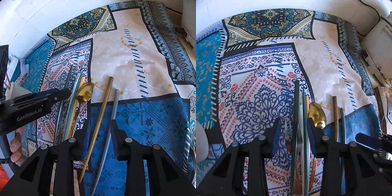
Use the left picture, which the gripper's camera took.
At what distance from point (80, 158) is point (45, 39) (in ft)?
1.369

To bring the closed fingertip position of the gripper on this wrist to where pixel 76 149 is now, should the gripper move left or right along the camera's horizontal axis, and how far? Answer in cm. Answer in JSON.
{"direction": "left", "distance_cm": 2.1}

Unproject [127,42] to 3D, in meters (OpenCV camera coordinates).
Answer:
(0.066, -0.128, 0.179)

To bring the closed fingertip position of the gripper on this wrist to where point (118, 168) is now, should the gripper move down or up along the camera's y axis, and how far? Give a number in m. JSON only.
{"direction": "down", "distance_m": 0.084}

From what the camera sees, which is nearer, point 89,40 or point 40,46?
point 89,40

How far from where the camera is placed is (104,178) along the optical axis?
0.414 ft

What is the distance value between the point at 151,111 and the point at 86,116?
11.8 centimetres

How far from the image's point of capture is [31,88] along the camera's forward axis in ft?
0.932

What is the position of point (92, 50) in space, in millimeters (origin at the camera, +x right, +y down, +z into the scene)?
(-14, -124, 219)

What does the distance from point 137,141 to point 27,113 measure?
0.162 meters

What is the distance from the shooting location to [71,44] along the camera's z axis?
258mm

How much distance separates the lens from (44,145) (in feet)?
0.209

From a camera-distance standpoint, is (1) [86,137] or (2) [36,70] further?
(2) [36,70]

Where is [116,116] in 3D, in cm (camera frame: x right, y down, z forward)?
(3.1, 3.1, 15.5)

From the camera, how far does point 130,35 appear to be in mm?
195

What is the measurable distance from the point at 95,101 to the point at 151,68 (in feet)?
0.415

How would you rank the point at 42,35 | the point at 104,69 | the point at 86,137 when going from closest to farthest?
the point at 86,137 → the point at 104,69 → the point at 42,35

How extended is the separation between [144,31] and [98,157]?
1.054ft

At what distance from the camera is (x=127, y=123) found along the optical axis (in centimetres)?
14.3

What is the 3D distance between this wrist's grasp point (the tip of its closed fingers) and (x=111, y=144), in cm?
4.8

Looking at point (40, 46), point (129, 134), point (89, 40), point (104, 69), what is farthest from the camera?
point (40, 46)

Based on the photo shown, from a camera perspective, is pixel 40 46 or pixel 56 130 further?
pixel 40 46

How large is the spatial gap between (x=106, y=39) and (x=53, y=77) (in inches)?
7.13

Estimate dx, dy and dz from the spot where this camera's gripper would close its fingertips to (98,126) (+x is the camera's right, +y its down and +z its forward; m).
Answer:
(-0.001, 0.010, 0.028)

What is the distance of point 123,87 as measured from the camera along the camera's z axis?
0.164 metres

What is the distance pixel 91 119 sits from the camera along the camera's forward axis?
169 mm

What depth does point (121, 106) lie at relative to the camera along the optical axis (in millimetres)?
156
